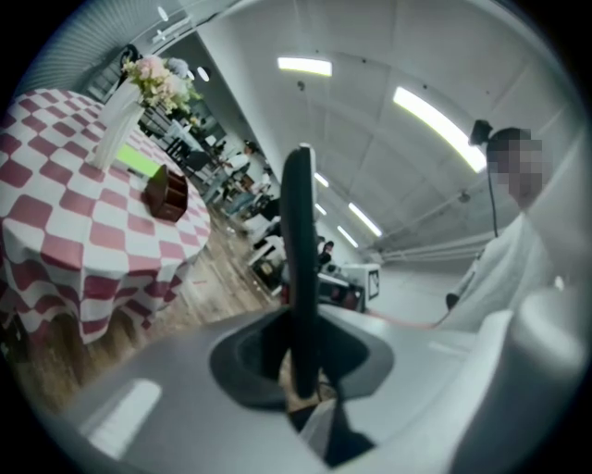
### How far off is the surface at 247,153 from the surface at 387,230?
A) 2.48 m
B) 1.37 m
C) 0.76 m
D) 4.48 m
D

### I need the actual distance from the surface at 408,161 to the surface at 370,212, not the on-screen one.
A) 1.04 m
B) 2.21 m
B

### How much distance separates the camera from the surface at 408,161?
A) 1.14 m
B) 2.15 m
B

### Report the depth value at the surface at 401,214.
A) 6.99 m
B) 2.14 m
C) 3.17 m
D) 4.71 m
C

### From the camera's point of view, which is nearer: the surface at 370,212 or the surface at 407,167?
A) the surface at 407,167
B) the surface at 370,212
A

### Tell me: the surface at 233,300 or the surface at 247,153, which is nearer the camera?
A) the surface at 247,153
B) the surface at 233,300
B

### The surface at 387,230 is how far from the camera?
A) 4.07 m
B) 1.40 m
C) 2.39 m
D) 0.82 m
A

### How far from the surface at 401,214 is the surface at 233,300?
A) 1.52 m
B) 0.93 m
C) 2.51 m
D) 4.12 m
D

